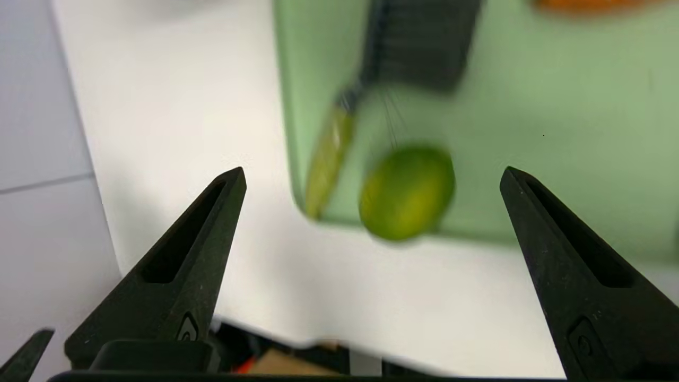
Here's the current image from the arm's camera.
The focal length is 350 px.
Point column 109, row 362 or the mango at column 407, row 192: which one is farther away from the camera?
That's the mango at column 407, row 192.
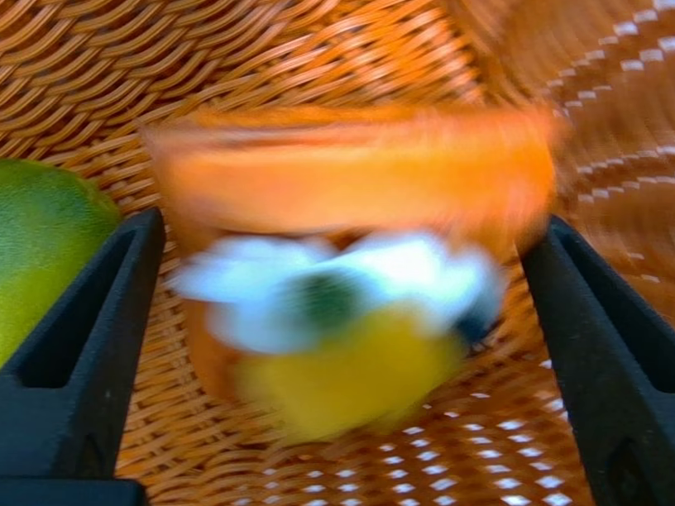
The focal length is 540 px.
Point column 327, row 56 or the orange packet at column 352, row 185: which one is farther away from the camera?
That's point column 327, row 56.
